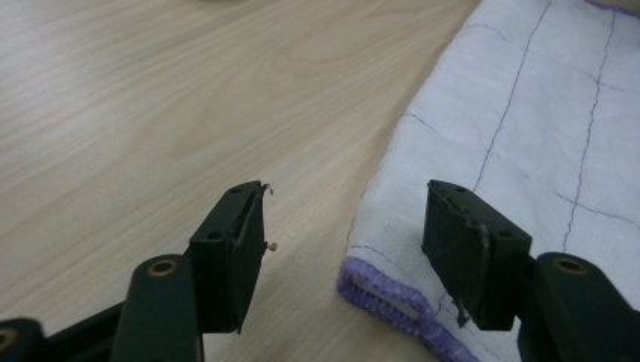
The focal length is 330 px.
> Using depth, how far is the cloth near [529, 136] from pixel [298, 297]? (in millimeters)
140 mm
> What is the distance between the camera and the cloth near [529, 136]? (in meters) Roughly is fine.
0.17 m
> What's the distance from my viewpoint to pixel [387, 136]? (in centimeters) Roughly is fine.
17 cm
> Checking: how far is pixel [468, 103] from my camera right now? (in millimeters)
170 mm
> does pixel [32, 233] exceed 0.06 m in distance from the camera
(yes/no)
Yes
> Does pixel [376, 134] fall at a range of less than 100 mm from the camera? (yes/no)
No
